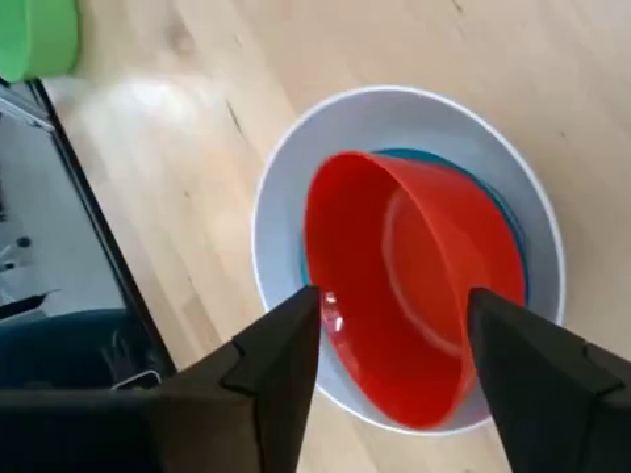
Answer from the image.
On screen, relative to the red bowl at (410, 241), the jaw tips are lower.
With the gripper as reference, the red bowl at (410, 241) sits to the right.
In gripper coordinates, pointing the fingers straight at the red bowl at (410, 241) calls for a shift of 0.02 m to the right and 0.02 m down.
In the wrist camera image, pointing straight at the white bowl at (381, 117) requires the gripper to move up.
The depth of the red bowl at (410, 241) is 0.21 m.
